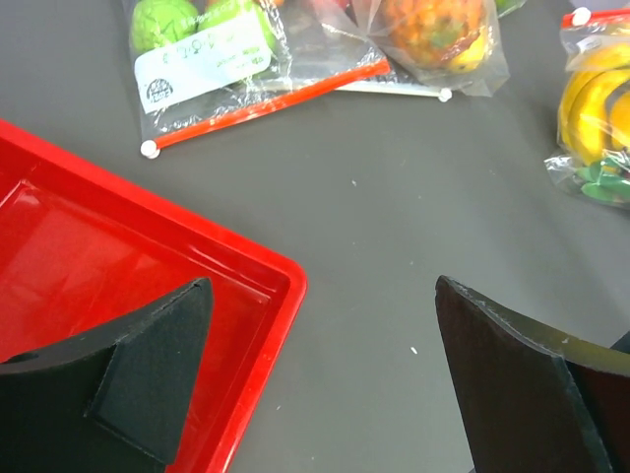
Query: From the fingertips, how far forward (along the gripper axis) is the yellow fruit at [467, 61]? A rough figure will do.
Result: 0.34 meters.
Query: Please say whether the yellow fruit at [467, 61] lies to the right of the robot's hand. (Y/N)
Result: Y.
